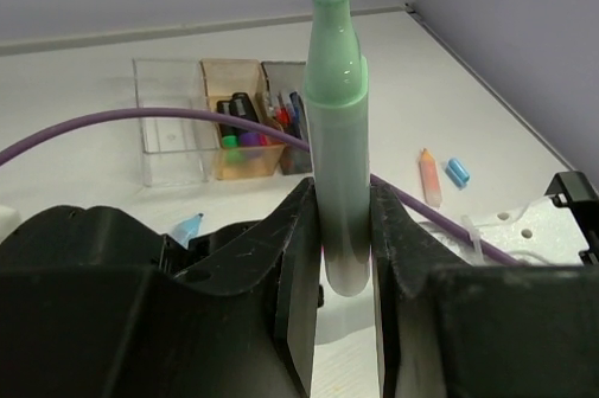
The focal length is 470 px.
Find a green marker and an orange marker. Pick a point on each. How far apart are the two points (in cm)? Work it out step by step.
Green marker: pixel (336, 64), depth ≈ 9.0 cm
Orange marker: pixel (428, 171), depth ≈ 70.0 cm
Gap across the image ≈ 11.9 cm
Depth gap = 70.0 − 9.0 = 61.0 cm
Distance = √(gap across the image² + depth gap²) = √(11.9² + 61.0²) = 62.1 cm
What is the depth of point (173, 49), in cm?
69.5
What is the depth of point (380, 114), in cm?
76.1
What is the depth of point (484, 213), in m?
0.690
